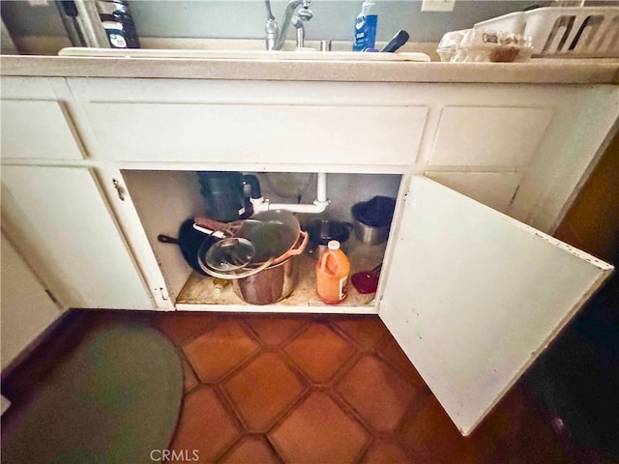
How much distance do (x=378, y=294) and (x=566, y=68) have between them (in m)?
0.71

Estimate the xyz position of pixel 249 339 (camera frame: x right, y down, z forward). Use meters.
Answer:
(-0.22, 0.39, 0.93)

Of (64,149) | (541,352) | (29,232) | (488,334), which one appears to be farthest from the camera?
(29,232)

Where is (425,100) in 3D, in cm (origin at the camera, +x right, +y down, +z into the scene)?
(26, -29, 58)

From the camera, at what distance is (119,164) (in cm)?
66

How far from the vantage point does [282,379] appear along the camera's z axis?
2.71 ft

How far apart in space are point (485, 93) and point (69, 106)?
93 cm

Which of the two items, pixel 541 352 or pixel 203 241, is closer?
pixel 541 352

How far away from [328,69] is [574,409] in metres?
1.07

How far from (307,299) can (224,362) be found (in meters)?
0.34

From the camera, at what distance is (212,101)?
58cm

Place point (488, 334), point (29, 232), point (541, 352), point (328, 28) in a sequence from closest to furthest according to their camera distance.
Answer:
point (541, 352) < point (488, 334) < point (29, 232) < point (328, 28)

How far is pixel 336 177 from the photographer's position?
125 centimetres

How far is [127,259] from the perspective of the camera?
80 cm

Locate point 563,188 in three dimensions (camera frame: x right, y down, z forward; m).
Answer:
(0.63, -0.11, 0.65)

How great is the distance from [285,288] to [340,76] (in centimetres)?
69

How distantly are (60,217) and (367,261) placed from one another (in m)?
1.04

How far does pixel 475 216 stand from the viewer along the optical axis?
52 cm

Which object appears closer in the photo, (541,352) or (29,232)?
(541,352)

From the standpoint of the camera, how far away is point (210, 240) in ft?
3.13

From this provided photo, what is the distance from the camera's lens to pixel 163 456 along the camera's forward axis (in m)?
0.67

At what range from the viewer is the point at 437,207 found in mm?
613

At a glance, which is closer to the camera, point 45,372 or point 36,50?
point 45,372
